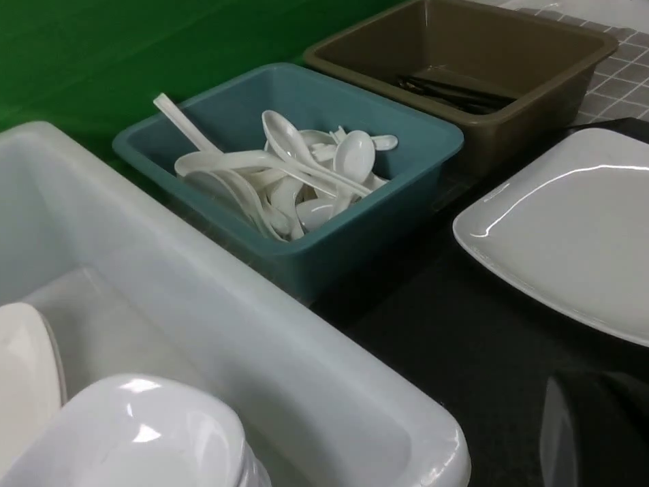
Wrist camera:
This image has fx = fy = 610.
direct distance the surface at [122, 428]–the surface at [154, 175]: 11.6 inches
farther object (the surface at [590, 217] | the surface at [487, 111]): The surface at [487, 111]
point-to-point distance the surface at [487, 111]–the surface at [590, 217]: 8.5 inches
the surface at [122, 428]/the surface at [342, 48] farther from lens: The surface at [342, 48]
